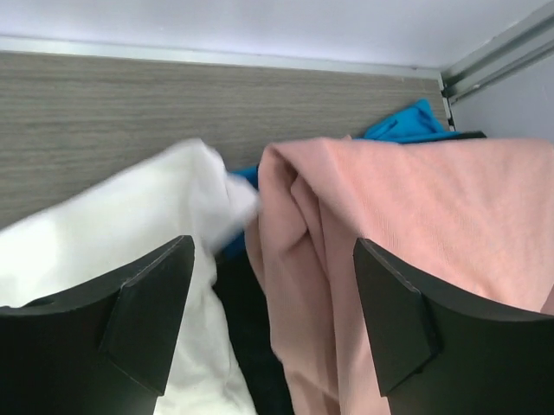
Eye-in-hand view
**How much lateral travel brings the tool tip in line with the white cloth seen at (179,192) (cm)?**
4.9 cm to the left

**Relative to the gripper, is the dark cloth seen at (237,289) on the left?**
Yes

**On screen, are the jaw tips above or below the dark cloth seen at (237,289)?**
Above

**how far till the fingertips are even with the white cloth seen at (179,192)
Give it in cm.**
About 3.7 cm

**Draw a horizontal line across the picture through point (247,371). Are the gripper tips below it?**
No

